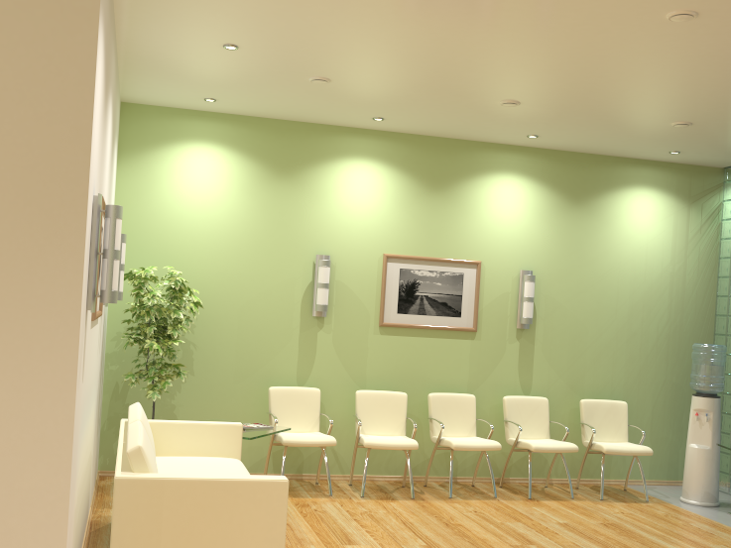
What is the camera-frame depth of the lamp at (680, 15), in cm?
480.6
